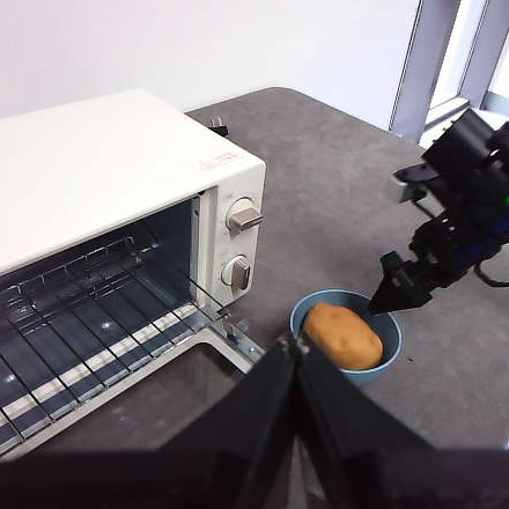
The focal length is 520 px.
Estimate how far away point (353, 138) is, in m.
1.066
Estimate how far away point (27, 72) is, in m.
0.771
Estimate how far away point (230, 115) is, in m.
1.081
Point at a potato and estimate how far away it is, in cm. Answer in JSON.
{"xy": [338, 330], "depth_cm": 55.2}
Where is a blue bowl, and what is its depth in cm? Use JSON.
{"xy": [384, 324], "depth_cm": 58.5}
